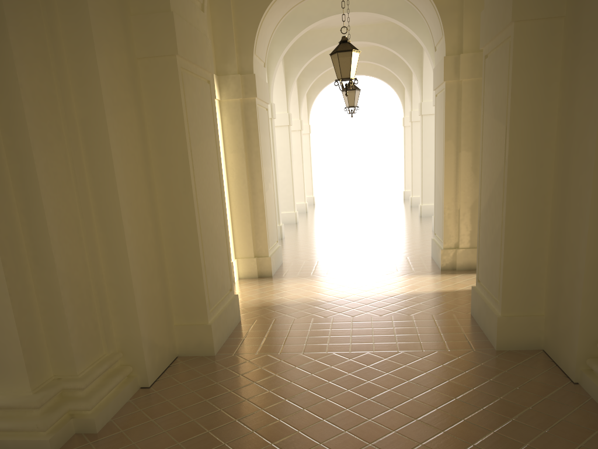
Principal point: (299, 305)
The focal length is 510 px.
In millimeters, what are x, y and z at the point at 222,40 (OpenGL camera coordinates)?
(-1451, 5013, -9665)

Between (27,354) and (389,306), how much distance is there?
533 cm

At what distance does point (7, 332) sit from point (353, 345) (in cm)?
393

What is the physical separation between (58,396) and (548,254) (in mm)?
5443

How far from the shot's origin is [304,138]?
85.5 feet

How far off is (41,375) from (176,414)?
1316mm

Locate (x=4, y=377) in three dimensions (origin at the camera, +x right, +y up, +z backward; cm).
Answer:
(-268, -65, -466)

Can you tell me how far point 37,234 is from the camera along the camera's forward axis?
181 inches

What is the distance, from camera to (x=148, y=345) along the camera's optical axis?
19.0 feet

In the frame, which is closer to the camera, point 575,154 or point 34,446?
point 34,446

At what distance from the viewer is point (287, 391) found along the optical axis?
547cm

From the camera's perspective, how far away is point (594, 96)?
4.55m

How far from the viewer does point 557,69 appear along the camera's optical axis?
17.4 feet

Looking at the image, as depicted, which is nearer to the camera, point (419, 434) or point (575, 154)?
point (419, 434)

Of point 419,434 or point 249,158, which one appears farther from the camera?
point 249,158

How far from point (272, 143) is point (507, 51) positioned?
10377 mm

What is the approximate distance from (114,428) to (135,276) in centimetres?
162

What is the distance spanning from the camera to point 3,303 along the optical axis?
4.45 m

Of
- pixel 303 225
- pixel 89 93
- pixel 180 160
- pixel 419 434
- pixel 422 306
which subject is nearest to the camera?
pixel 419 434

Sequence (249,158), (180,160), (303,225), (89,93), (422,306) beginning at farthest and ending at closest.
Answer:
1. (303,225)
2. (249,158)
3. (422,306)
4. (180,160)
5. (89,93)

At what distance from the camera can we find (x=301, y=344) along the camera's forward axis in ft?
22.4

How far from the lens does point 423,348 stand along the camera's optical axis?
21.0ft

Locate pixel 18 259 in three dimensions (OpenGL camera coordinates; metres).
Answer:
(-2.50, 0.42, -4.56)
